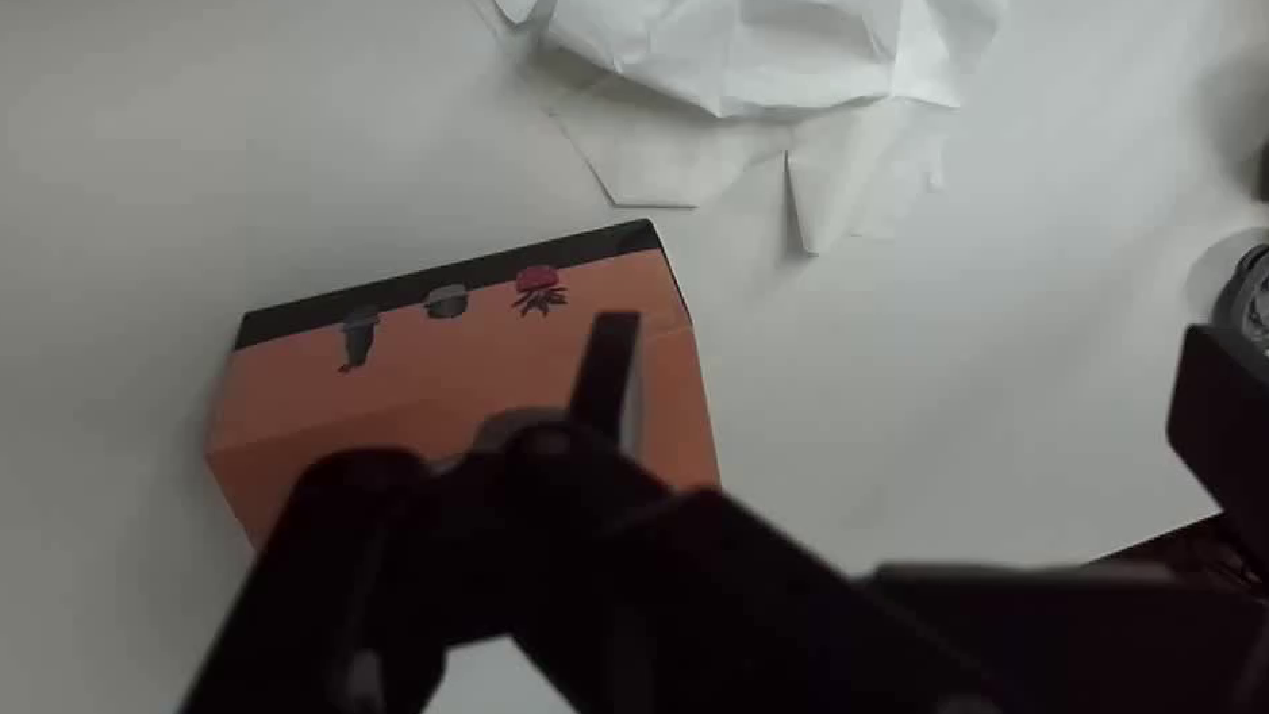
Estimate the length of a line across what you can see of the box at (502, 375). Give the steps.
True size ~ 23.9 cm
Edges: (213, 414), (696, 350)
Size in the image = sqrt((696 - 213)**2 + (414 - 350)**2) = 487 px
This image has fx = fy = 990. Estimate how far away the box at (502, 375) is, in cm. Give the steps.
Depth = focal length * true size / size in the image = 990 * 23.9 / 487 = 48.6 cm
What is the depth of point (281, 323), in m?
0.552
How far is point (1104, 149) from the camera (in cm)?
66.5
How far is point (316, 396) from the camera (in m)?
0.487
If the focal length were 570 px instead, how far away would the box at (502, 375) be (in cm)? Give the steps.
Depth = focal length * true size / size in the image = 570 * 23.9 / 487 = 28.0 cm
